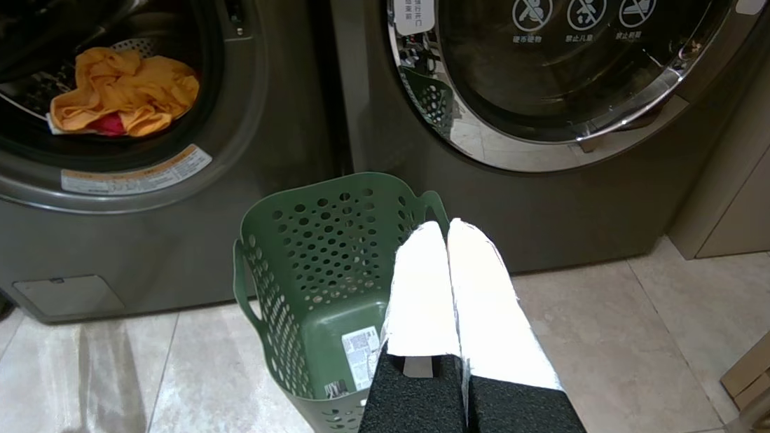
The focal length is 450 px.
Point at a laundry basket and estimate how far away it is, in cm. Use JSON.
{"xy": [309, 279], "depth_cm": 87.4}
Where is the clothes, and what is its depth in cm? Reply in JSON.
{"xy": [122, 91], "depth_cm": 78.6}
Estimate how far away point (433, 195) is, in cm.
65.8
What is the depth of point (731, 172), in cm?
85.0
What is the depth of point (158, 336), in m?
0.931
